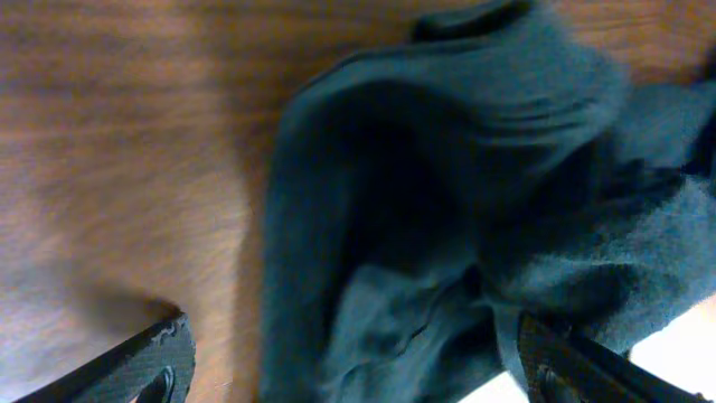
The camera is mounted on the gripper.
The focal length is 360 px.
Question: gap between jaw tips and the dark garment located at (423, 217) in centimeters? Round it. Don't use digits.
Answer: four centimetres

